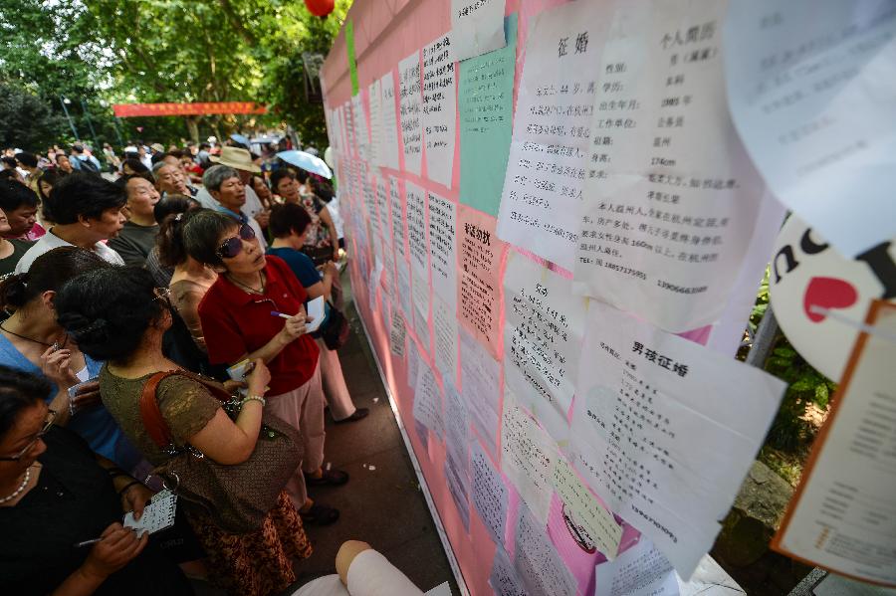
Q: What's the z-distance of the surface at 695,165 from the camera? Answer in mm.
A: 415 millimetres
Q: How far is the brown leather handbag at pixel 224,481 from where the picture was taken? Answer in mm.
A: 943 millimetres
Q: How far is the green paper notice at pixel 486,122 from me, looking through this camera? Answer in mm.
A: 667 millimetres
Q: Assess if the white paper notice at pixel 666,429 is at a larger distance from the camera than the surface at 663,37.
A: yes
Q: How far does the surface at 728,183 lie from the point of view of this shot? Answer in mm.
A: 405 millimetres
Q: What distance separates the brown leather handbag at pixel 224,481 from the surface at 728,183? Answer in mm.
A: 1005 millimetres
Q: How far from the camera would you say the surface at 652,170 is? Answer in mm.
A: 440 millimetres
